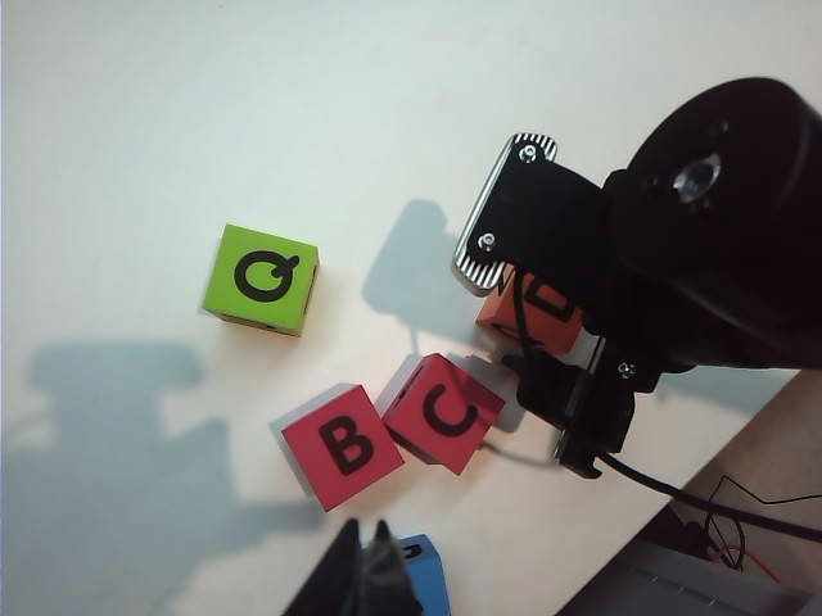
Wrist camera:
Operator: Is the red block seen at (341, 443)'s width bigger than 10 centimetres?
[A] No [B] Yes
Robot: [A] No
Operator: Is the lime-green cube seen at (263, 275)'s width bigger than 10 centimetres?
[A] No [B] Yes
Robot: [A] No
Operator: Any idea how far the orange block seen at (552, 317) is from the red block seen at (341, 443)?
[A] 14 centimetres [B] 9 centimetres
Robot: [A] 14 centimetres
